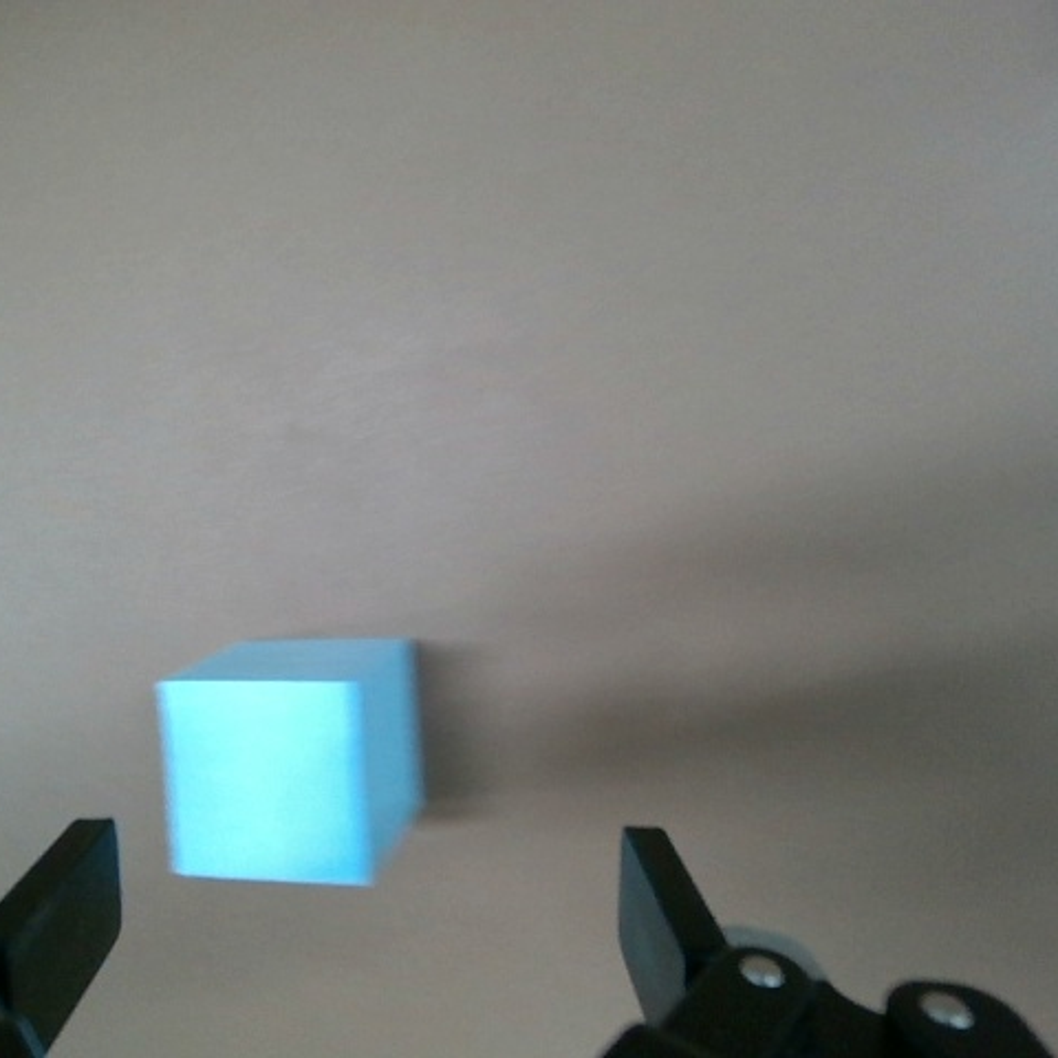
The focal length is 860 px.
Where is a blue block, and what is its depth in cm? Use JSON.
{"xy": [292, 772], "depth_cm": 24.8}
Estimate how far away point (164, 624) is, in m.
0.317
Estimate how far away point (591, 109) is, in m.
0.268
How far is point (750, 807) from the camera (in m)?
0.276
